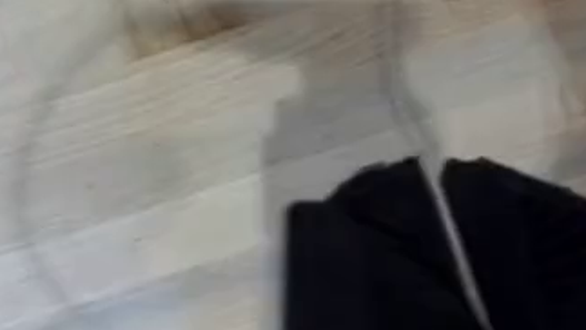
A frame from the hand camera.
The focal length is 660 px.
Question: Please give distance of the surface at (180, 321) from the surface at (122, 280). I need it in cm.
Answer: Around 4.6 centimetres.

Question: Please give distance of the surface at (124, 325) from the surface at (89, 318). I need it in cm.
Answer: Around 2.2 centimetres.

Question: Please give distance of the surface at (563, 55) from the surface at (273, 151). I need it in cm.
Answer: Around 19.7 centimetres.

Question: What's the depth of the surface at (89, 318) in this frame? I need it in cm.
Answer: Estimated at 42.9 centimetres.

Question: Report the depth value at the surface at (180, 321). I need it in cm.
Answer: I'd say 43.3 centimetres.

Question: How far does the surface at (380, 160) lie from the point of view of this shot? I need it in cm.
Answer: I'd estimate 42.8 centimetres.

